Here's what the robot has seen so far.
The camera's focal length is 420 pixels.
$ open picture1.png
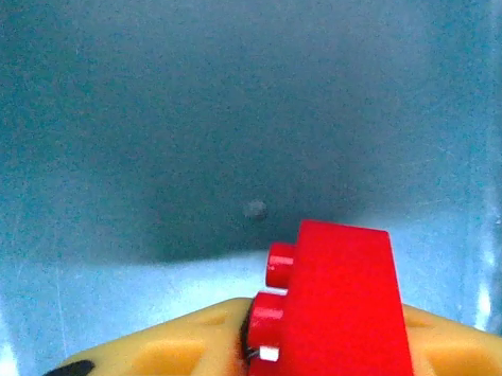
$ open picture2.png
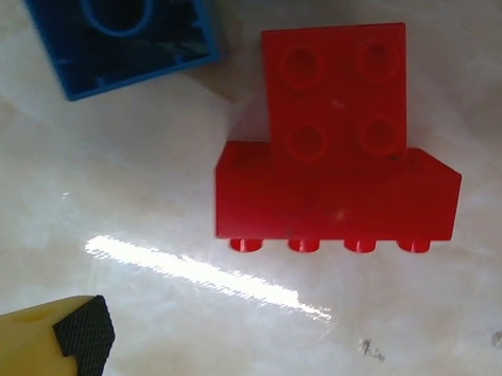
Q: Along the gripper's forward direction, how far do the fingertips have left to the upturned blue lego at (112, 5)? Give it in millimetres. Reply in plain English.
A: 23 millimetres in the pointing direction.
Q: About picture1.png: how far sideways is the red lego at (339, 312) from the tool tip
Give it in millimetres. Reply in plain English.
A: Just about 4 millimetres to the right.
